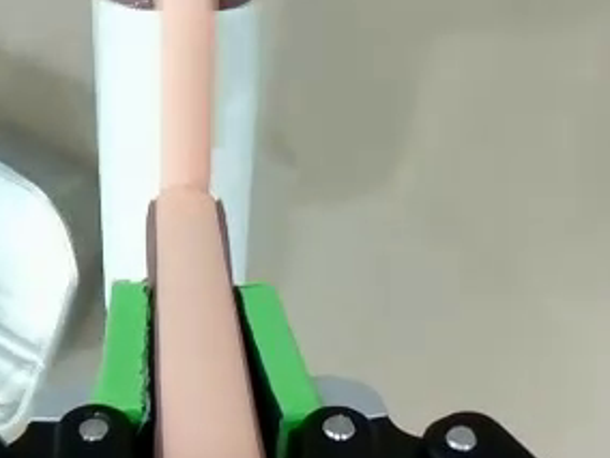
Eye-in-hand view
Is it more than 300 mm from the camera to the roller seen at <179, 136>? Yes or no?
No.
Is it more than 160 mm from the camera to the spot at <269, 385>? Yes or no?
No.
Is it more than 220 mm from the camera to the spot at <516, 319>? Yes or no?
Yes.
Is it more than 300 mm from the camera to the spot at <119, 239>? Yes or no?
No.
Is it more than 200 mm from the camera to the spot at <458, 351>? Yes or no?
Yes.
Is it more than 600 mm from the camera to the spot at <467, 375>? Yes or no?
No.
